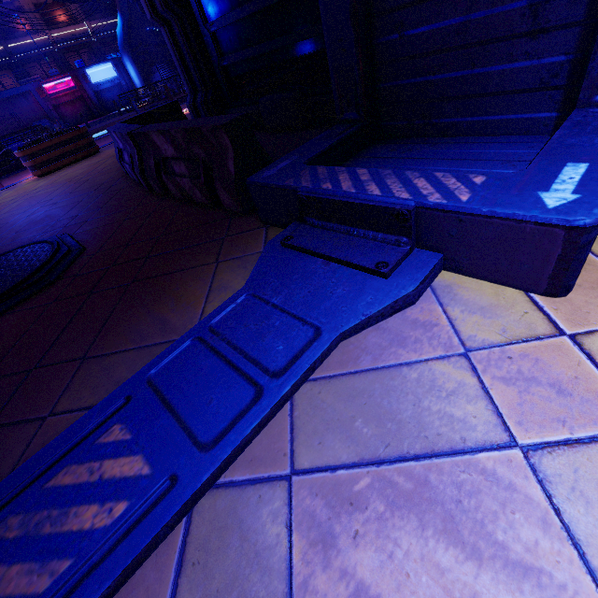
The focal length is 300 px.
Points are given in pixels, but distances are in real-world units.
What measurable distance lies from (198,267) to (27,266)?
99.4 inches

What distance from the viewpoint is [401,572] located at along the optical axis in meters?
0.95

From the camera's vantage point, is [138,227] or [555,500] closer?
[555,500]

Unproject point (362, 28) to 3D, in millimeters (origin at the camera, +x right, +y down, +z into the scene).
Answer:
(575, -2465, 2725)

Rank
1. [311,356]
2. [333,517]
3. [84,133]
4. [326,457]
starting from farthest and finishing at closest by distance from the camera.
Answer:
1. [84,133]
2. [311,356]
3. [326,457]
4. [333,517]

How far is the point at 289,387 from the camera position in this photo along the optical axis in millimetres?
1472

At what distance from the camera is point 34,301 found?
3107 millimetres

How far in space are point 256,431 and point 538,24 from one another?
10.6 ft

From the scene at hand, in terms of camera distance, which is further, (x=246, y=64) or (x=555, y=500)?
(x=246, y=64)

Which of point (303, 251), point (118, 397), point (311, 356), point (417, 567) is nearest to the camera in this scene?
point (417, 567)

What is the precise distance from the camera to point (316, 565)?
1.02m

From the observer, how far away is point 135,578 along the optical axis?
1.12 metres

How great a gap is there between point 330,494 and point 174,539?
647 mm

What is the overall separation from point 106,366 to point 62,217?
15.7 feet

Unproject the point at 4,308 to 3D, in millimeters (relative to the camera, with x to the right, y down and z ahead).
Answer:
(-3046, 101, 3090)

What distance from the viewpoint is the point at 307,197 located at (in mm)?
2250

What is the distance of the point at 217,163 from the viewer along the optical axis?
10.5 feet

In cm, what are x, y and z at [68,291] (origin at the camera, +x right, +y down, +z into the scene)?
(-235, -7, 306)

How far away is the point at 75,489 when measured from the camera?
1371 millimetres

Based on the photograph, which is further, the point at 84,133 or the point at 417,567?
the point at 84,133

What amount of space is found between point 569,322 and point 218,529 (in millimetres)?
1803

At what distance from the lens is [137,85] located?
38.6m

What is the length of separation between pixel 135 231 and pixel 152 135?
1317 millimetres
